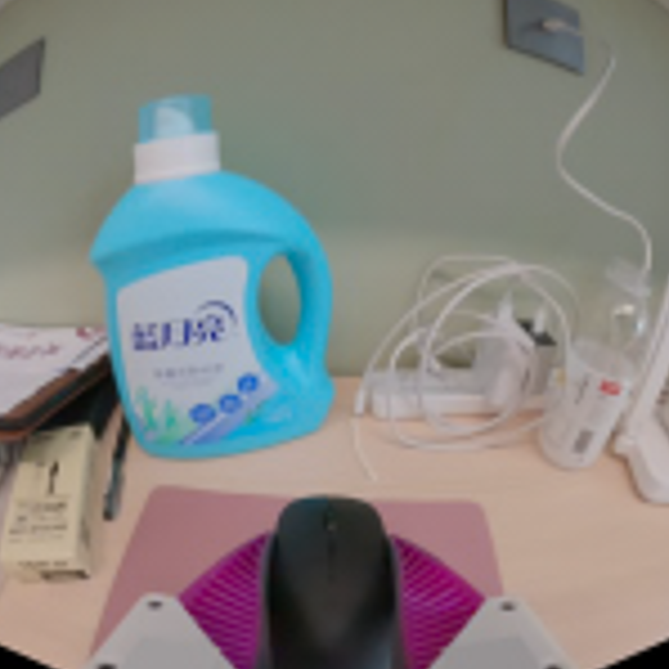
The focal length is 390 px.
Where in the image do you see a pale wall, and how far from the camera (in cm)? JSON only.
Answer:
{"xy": [321, 74], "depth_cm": 28.4}

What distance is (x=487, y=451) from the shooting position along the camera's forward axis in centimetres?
32.2

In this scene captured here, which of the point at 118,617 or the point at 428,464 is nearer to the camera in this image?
the point at 118,617

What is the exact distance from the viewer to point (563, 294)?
36.6cm

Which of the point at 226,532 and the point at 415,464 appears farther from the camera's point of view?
the point at 415,464

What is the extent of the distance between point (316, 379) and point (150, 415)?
13.9cm

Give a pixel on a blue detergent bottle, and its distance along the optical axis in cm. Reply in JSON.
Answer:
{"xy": [190, 307], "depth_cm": 24.9}

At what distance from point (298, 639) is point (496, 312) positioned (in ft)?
1.14

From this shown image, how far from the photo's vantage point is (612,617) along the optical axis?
162 millimetres

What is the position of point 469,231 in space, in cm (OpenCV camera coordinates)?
(12.5, -10.0, 34.6)

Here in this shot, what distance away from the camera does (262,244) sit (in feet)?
0.83

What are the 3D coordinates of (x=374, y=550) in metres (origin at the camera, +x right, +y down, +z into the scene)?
(0.015, 0.076, 0.125)

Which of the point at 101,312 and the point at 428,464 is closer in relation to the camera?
the point at 428,464

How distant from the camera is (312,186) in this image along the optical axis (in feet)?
1.09

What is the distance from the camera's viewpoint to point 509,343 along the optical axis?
31.3cm

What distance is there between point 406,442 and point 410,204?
21.2 centimetres

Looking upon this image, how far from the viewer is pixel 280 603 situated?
10.4 cm

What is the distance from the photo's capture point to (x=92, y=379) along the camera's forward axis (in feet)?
1.01

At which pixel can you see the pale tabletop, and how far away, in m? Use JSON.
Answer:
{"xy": [567, 545], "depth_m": 0.226}

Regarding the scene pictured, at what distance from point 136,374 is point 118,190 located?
200 millimetres
